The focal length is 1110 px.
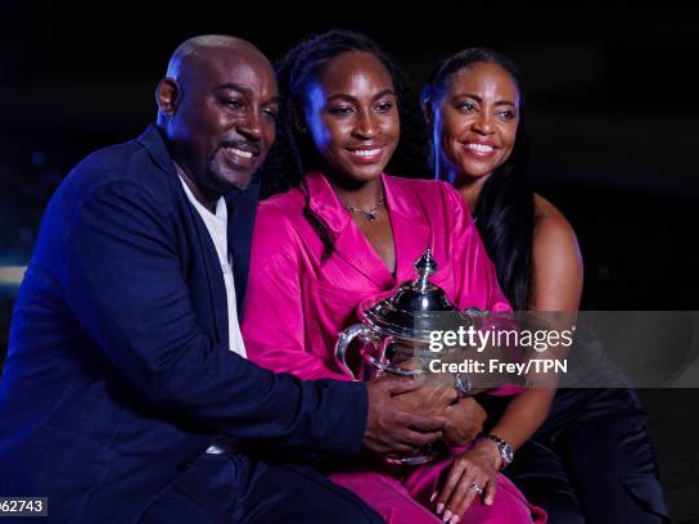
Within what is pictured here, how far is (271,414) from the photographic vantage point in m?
2.23

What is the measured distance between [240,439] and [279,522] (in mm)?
230

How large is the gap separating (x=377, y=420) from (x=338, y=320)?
1.21 feet

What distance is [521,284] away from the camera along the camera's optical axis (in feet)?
10.0

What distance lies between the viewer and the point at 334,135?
2.66m

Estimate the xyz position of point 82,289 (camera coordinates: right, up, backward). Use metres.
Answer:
(-0.51, -0.05, -2.12)

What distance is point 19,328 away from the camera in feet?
7.61

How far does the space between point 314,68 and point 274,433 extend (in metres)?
0.94

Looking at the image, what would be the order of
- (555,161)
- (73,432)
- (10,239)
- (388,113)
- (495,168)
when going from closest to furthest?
(73,432) < (388,113) < (495,168) < (10,239) < (555,161)

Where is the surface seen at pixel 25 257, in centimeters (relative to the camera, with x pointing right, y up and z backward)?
(-228, 3, -775)

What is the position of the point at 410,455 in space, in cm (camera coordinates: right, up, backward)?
(14, -43, -248)

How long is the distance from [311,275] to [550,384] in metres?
0.74

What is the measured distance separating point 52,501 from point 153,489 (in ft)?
0.67

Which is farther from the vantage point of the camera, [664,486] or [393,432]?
[664,486]

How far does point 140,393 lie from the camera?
2224 mm

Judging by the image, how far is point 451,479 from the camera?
7.95 ft

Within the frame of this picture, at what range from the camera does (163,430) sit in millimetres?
2234

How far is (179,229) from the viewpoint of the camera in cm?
225

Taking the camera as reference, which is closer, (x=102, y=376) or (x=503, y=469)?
(x=102, y=376)

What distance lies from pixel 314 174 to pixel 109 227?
77 cm

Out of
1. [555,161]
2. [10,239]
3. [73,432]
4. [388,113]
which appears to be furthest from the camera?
[555,161]

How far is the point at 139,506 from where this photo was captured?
2.19 metres

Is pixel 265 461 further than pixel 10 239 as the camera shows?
No
